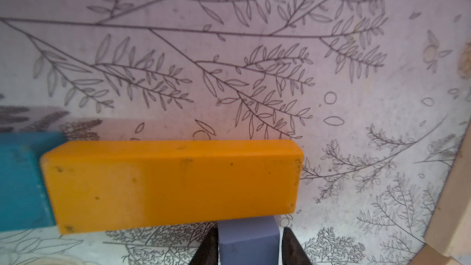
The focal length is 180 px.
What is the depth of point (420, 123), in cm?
9.7
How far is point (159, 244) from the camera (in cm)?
8.8
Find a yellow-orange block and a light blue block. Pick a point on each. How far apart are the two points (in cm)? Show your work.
Yellow-orange block: pixel (171, 184), depth ≈ 6.7 cm
Light blue block: pixel (248, 255), depth ≈ 8.1 cm
Offset across the image ≈ 4.4 cm
Depth offset = 8.1 - 6.7 = 1.4 cm
Distance = √(offset across the image² + depth offset²) = √(4.4² + 1.4²) = 4.6 cm
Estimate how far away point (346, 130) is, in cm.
9.0
